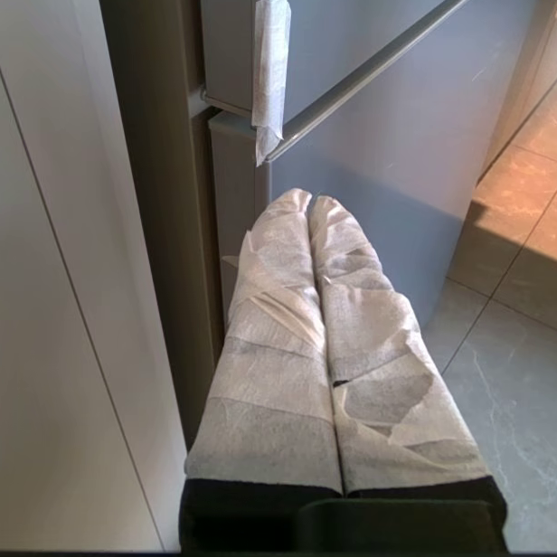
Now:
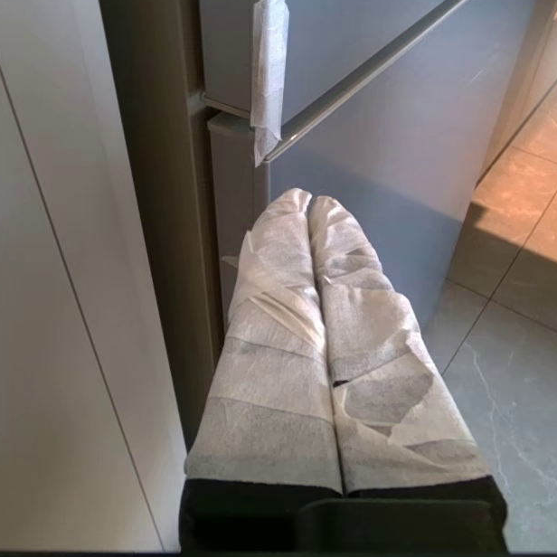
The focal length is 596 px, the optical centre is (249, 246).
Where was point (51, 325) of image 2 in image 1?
[51, 325]
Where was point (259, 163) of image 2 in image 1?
[260, 162]
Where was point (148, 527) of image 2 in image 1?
[148, 527]
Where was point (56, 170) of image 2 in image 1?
[56, 169]
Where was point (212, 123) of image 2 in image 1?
[212, 122]
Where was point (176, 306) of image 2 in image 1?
[177, 305]
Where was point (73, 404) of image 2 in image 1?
[73, 404]
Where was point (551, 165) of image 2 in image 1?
[551, 164]
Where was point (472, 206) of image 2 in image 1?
[473, 205]
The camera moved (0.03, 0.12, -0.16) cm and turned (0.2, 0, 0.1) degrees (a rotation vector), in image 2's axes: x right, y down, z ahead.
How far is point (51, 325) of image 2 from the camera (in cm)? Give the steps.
In image 1: (51, 325)
Lens distortion: small
Corrected for the turn = (51, 325) rotated by (-0.2, 0, -0.1) degrees = (51, 327)
Disparity in y = 327 - 325 = 2 px, too small to triangulate
Depth ≈ 39.4 cm
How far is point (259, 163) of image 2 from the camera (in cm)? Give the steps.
In image 1: (260, 162)
Lens distortion: small
Corrected for the turn = (260, 162) rotated by (-0.2, 0, -0.1) degrees = (260, 164)
Disparity in x = 260 - 259 = 1 px, too small to triangulate
Depth ≈ 36.1 cm
